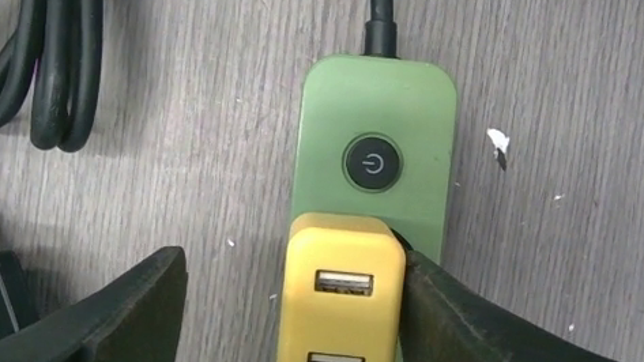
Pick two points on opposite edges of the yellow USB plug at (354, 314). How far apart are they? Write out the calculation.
Actual size ≈ 2.5 cm
Opposite edges: (282, 308), (397, 319)
Size in pixels = √((397 - 282)² + (319 - 308)²) = 116 px
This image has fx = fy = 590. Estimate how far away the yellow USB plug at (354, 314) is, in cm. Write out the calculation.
Depth = focal length × actual size / size in pixels = 590 × 2.5 / 116 = 12.7 cm
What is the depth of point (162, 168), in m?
0.203
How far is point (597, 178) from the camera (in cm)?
19.6
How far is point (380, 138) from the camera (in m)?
0.170
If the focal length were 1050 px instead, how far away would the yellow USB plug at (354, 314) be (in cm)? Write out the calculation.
Depth = focal length × actual size / size in pixels = 1050 × 2.5 / 116 = 22.6 cm
